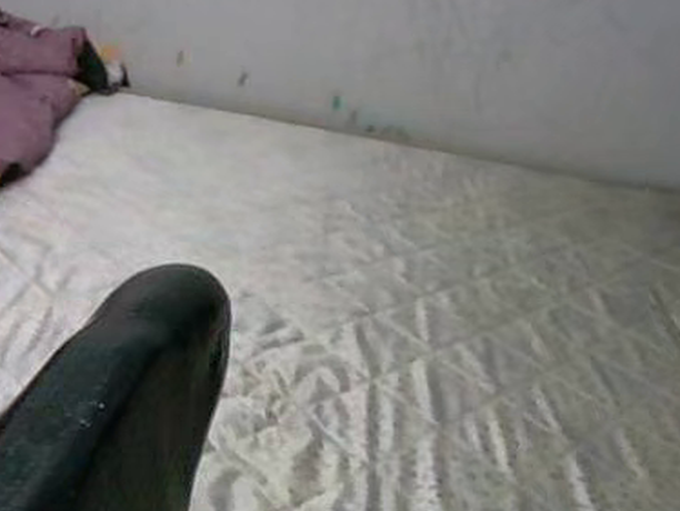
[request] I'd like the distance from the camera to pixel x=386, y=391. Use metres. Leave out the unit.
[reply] 0.76
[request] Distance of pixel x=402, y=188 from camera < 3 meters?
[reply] Yes.
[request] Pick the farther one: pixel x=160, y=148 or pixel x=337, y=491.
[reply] pixel x=160, y=148
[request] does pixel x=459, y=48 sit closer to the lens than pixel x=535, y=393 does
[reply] No.
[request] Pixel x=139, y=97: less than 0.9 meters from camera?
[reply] No.
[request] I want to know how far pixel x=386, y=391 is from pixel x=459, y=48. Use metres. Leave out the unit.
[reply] 0.86
